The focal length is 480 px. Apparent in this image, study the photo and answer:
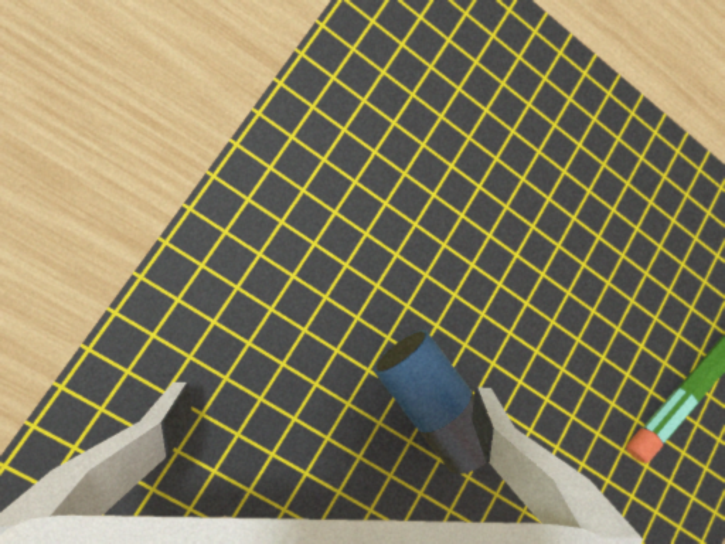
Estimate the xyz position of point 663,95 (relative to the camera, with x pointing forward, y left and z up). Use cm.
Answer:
(23.4, -14.8, 8.7)

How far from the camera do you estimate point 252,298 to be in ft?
0.60

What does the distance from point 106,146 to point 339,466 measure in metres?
0.15

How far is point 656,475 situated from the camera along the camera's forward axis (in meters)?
0.22

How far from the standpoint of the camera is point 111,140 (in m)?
0.17

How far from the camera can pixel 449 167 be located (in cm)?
20.6

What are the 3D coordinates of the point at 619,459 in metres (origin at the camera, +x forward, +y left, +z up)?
(0.219, -0.118, -0.086)

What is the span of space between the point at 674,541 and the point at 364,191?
218 millimetres

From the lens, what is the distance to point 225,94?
0.609ft

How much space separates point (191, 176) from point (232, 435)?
0.327ft

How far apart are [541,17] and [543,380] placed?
0.543ft

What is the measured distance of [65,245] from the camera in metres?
0.17

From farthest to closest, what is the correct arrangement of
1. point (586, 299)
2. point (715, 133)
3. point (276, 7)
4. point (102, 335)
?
point (715, 133) → point (586, 299) → point (276, 7) → point (102, 335)

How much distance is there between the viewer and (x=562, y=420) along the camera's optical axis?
21.3 cm

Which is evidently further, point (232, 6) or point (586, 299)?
point (586, 299)

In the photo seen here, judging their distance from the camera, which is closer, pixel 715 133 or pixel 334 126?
pixel 334 126

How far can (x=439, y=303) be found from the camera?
0.20 meters
